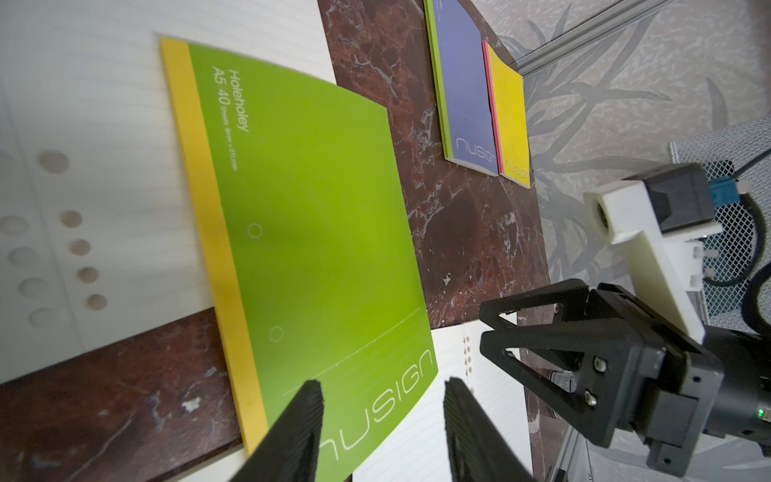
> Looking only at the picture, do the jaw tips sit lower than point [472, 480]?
no
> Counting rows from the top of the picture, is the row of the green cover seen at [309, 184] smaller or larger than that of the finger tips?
smaller
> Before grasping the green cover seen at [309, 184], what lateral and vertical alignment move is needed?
4.3 centimeters left, 4.4 centimeters up
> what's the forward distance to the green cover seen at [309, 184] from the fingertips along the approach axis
~9.1 centimeters
